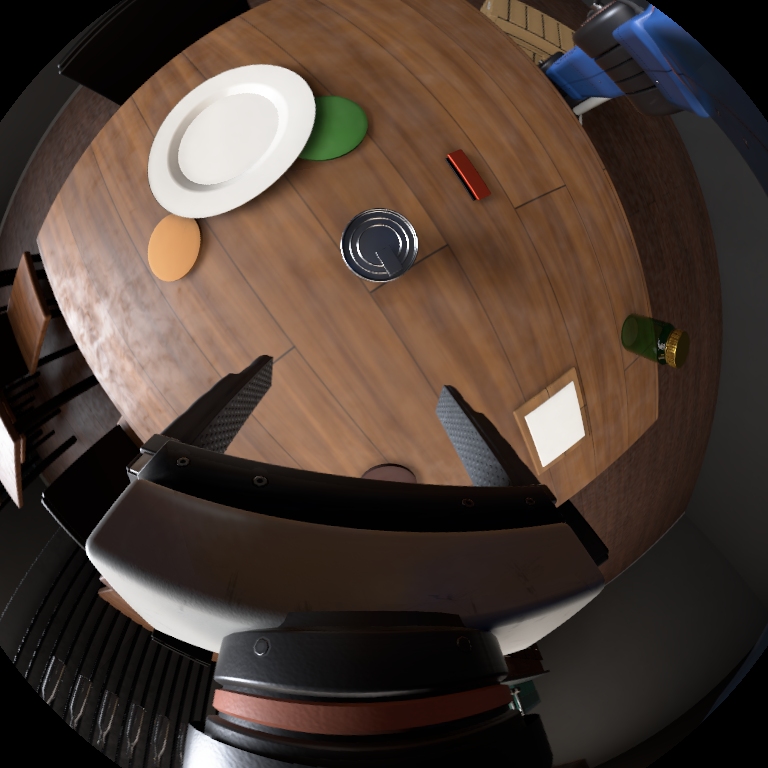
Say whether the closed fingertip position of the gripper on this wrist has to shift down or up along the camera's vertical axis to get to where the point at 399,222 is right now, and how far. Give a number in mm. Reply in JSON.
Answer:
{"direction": "up", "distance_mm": 142}

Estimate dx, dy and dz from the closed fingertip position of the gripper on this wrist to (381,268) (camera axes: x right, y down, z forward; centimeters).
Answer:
(1.8, -10.2, 2.4)

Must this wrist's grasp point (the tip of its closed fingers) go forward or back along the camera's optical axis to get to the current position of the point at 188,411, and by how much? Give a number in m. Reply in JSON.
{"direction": "back", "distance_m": 0.105}

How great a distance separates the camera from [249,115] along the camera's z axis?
0.728 feet

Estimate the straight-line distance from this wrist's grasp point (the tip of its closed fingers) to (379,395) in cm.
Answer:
18.3

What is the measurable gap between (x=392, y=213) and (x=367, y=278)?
2.51 inches

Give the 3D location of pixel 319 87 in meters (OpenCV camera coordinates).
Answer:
(-0.088, -0.406, 0.220)

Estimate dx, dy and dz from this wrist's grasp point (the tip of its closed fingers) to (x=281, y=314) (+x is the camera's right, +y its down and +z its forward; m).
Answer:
(-0.112, -0.090, 0.130)

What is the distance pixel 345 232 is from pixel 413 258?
0.064m

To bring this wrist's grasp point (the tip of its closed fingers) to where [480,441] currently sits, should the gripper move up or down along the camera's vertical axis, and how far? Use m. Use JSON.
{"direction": "down", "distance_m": 0.029}

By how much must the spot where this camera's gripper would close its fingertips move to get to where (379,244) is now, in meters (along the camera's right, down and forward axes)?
(0.016, -0.122, 0.016)

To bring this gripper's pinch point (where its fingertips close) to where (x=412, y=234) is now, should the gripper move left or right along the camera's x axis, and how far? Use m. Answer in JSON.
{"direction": "right", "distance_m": 0.045}

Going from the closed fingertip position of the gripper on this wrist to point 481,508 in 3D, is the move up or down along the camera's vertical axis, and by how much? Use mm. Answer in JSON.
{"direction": "down", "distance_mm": 35}

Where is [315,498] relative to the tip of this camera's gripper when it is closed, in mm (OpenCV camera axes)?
(3, 28, -142)

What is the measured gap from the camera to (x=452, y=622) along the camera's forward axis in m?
0.037

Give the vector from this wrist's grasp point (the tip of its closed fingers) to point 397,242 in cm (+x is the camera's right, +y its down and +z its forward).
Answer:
(3.2, -12.5, 1.6)

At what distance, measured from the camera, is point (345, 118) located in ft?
0.790

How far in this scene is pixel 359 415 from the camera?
398mm

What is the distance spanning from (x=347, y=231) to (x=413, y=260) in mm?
63

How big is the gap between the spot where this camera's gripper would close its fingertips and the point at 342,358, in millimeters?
166
